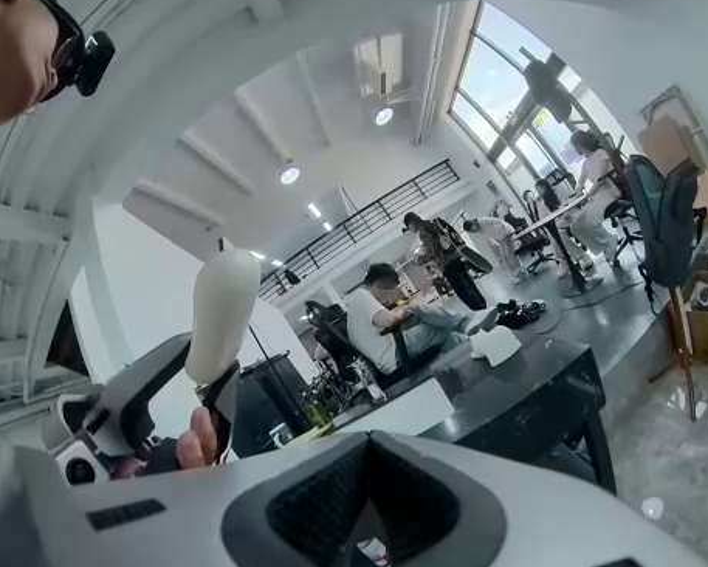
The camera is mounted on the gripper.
1. Range to the surface at 225,129? No need to be exact.
5.0m.
2. What's the depth of the surface at 358,152 in this frame? No need to be exact.
7.2m.
3. Which is nearer in depth, the surface at 324,208 or the surface at 299,395?
The surface at 299,395.
4. Tell me the distance from the viewpoint to the surface at 344,138. No need to be exact.
7.1m.
5. Tell me the distance between the camera and the surface at 357,237. No need to be exact.
7.4m.
6. Give the depth of the surface at 264,169 relative to the camera. No need to be exact.
6.9m.
7. how far away is the surface at 358,152 from the surface at 324,208
No need to be exact.
2.1m.
